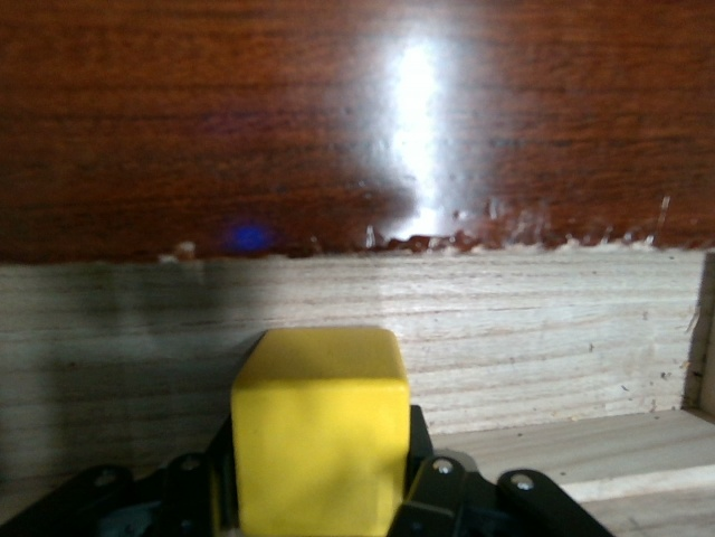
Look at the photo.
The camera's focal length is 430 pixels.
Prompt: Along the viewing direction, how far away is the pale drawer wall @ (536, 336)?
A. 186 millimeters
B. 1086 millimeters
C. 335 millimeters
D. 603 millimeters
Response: A. 186 millimeters

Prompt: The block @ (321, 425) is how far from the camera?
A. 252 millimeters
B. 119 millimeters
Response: B. 119 millimeters

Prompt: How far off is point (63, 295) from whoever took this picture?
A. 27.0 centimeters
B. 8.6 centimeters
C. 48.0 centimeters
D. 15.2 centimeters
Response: D. 15.2 centimeters

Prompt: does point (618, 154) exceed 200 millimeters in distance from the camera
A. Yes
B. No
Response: B. No

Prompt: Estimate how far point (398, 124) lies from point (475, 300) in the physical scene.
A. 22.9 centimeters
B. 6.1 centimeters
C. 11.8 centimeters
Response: C. 11.8 centimeters

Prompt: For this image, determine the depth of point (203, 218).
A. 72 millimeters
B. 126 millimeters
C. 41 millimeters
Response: A. 72 millimeters

